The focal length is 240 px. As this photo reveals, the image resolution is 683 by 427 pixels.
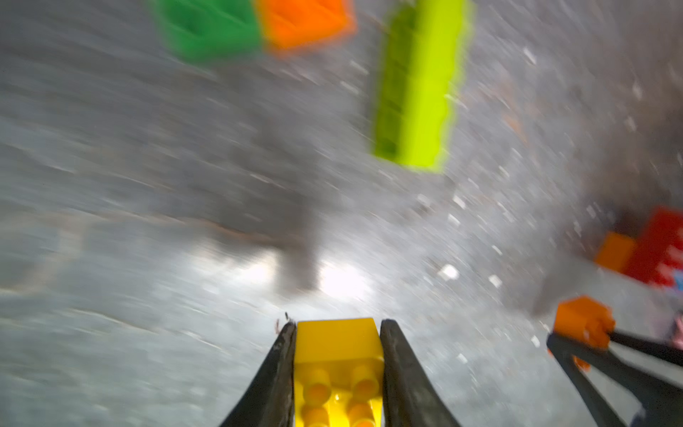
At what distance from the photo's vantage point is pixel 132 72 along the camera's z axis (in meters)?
0.092

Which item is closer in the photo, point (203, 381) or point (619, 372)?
point (203, 381)

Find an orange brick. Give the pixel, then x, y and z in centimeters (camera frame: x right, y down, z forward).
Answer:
[307, 22], at (-1.2, -6.3, 8.9)

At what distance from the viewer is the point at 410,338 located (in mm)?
181

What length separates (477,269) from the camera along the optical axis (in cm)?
18.6

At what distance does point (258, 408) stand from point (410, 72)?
11.7 centimetres

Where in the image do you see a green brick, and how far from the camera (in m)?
(207, 26), 0.079 m

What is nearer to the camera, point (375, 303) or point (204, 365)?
point (204, 365)

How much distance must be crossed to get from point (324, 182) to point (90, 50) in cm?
10.1

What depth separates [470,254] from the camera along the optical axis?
0.178 metres

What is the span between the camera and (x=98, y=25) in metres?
0.086

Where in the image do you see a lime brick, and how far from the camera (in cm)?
(417,84), 9.9 cm

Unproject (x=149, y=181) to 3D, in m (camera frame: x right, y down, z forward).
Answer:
(-0.082, -0.009, 0.103)

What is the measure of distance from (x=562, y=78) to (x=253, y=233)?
8.75 inches

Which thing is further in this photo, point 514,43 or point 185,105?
point 514,43

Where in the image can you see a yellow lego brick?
(338, 355)

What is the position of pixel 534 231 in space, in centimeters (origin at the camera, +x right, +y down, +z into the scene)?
(15.9, 2.2, 19.6)

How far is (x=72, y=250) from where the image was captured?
100 millimetres

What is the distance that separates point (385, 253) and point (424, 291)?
4.9cm

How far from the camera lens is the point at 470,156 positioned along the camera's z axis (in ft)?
0.509

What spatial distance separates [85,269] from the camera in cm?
10.4
